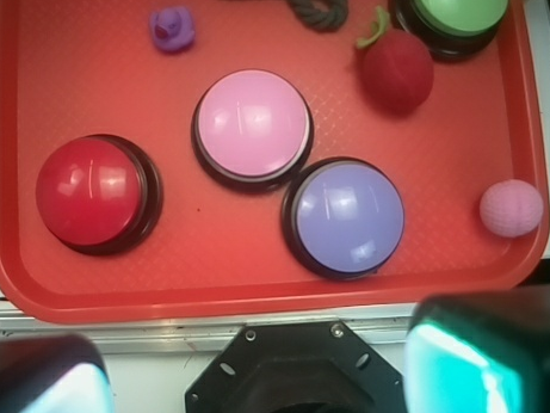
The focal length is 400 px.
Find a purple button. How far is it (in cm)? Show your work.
Position in the image: (347, 216)
Edge pixels: (301, 176), (386, 261)
Apparent span = sqrt((386 - 301)^2 + (261 - 176)^2) = 120 px
True span ≈ 8.1 cm
Distance from the camera = focal length * true span / apparent span = 400 * 8.1 / 120 = 27.0 cm
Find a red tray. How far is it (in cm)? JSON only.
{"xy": [80, 82], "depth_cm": 29.0}
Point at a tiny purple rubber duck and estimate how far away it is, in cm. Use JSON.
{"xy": [172, 30], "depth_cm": 27.9}
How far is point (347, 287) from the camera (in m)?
0.28
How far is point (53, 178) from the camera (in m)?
0.25
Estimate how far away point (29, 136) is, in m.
0.29
